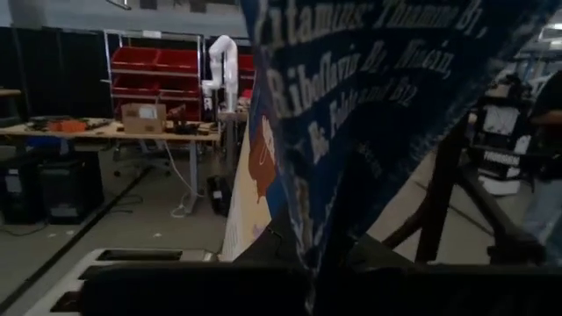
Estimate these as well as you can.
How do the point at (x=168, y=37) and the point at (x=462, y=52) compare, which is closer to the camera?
the point at (x=462, y=52)
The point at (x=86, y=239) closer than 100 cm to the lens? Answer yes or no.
no
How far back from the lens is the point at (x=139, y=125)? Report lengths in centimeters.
253 cm
